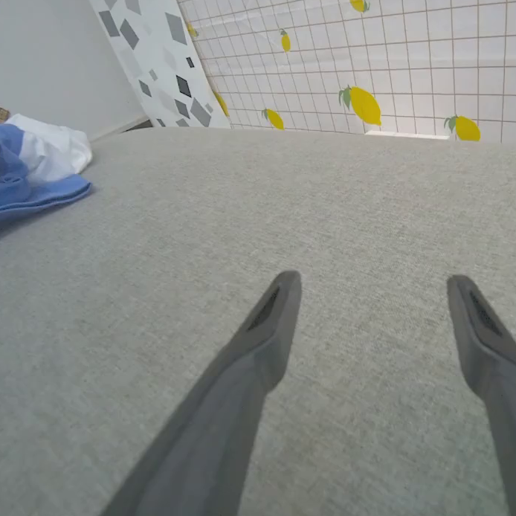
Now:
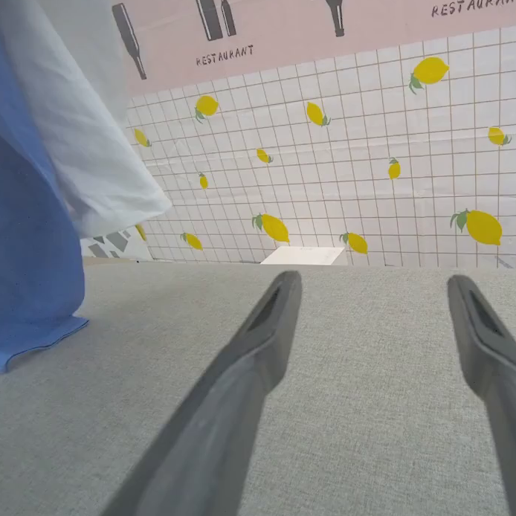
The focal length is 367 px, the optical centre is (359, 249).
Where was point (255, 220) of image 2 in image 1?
[342, 95]
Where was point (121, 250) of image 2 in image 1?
[205, 126]
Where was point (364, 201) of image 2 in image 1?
[488, 69]
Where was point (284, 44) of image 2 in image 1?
out of view
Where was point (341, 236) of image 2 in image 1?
[447, 121]
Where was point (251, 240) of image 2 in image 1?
[337, 121]
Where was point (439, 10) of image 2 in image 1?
out of view
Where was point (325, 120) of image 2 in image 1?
out of view
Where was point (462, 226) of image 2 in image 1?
out of view
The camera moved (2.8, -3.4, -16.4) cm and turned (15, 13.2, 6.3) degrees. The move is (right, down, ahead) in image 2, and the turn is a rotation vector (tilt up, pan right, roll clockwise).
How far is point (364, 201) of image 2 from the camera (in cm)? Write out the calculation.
Match in image 1: (488, 69)
Lens distortion: small
Corrected for the turn = (488, 69) rotated by (-15, -13.2, -6.3) degrees = (379, 175)
Disparity in y = 175 − 201 = -26 px
Pixels from centre = 175 − 249 = -74 px
Depth = (focal length × move down − pixels from centre × move ahead) / disparity = (367 × (-3.4) − (-74) × (-16.4)) / (-26) = (-1247.8 − 1213.6) / (-26) = -2461.4 / (-26) = 94.7 cm
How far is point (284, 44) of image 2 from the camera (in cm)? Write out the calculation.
Match in image 1: out of view, so can't triangulate
Estimated depth ≈ 82.0 cm
